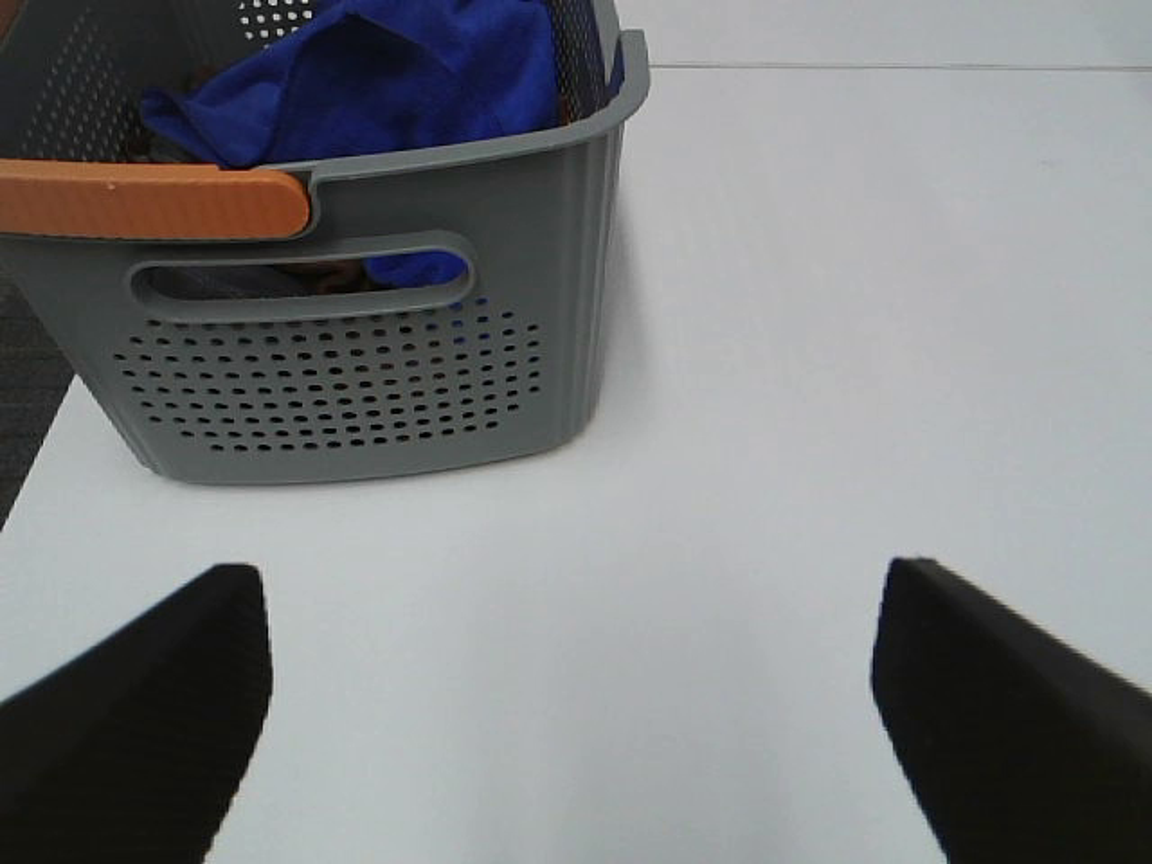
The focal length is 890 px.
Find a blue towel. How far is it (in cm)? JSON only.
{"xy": [387, 74], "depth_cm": 46.4}
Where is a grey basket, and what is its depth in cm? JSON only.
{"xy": [362, 378], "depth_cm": 36.4}
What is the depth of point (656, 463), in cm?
44.3
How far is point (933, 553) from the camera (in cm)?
40.9
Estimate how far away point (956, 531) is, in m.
0.417
